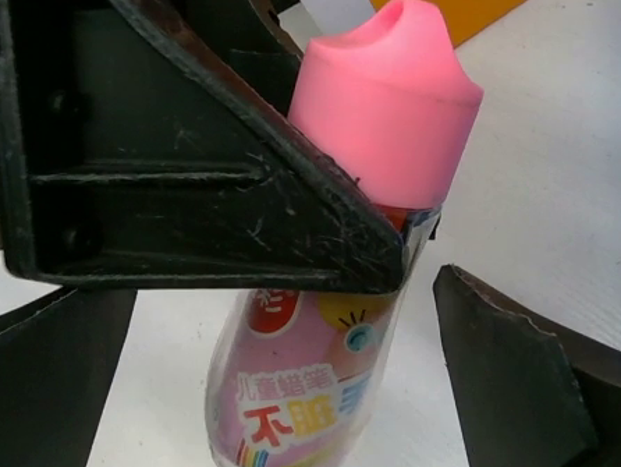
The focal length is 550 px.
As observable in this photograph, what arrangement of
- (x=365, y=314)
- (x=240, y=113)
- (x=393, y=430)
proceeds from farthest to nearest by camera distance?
(x=393, y=430)
(x=365, y=314)
(x=240, y=113)

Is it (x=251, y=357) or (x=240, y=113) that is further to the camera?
(x=251, y=357)

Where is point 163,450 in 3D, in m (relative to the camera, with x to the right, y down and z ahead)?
(-0.102, 0.151, 0.382)

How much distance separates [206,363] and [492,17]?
1.015 ft

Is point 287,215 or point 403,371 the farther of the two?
point 403,371

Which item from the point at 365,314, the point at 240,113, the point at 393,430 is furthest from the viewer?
the point at 393,430

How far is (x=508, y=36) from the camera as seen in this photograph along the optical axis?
35.6 cm

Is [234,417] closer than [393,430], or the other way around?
[234,417]

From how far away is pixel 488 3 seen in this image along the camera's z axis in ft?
1.170

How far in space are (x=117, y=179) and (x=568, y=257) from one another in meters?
0.258

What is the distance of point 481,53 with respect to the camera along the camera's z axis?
14.28 inches

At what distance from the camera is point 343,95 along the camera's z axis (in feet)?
0.365

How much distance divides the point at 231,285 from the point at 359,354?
4.1 cm

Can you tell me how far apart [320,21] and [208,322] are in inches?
8.77

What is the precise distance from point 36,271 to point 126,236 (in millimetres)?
20

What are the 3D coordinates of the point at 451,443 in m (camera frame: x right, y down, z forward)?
(0.076, 0.113, 0.296)

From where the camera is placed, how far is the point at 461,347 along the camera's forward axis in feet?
0.415

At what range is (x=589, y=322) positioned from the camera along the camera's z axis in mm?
283

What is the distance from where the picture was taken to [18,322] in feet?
0.326

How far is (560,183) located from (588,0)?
4.91 inches

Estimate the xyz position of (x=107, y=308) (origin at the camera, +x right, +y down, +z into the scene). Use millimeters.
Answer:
(-49, 18, 132)

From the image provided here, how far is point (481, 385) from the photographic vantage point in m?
0.113

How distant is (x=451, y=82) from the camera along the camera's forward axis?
11.1 centimetres
